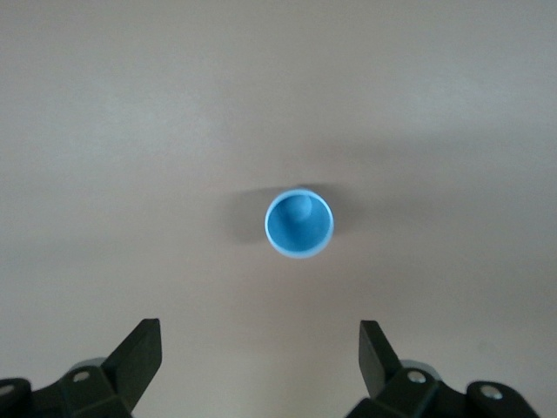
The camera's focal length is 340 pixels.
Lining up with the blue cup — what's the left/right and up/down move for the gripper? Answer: 1.4 in to the right, then 0.9 in up
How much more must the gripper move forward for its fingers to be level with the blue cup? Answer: About 12.8 in
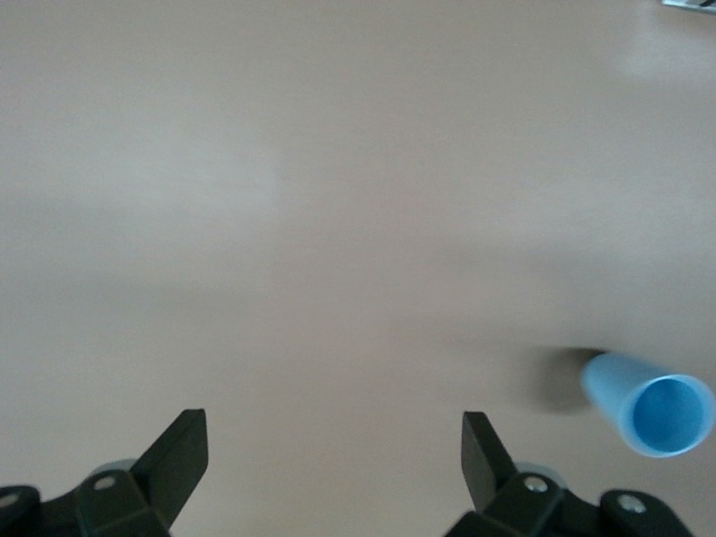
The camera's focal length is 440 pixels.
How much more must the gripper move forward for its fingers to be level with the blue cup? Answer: About 10.1 in
